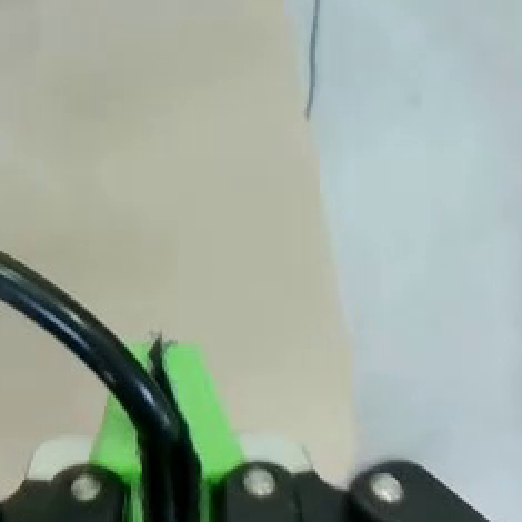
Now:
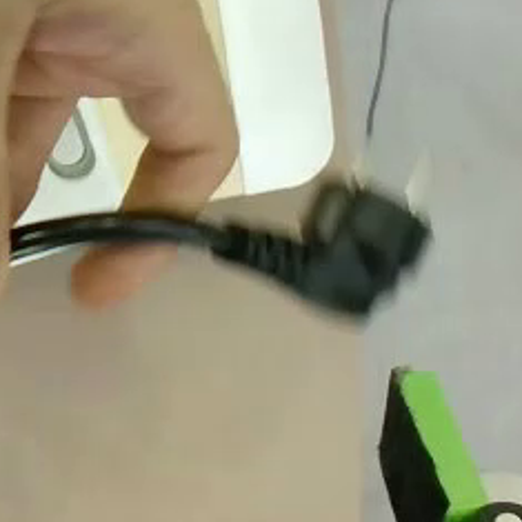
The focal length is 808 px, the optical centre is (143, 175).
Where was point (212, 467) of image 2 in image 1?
[156, 230]
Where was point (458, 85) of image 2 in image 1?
[396, 15]
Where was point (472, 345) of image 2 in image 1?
[446, 287]
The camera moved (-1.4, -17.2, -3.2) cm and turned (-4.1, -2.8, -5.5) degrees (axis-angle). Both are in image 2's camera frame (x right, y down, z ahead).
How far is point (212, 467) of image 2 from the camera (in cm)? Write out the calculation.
Same point in image 1: (156, 230)
Lens distortion: too large to triangulate
Depth by eye: about 45.3 cm
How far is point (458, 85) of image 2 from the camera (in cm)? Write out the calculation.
Same point in image 1: (396, 15)
Lens distortion: too large to triangulate
Depth by eye: about 134.5 cm
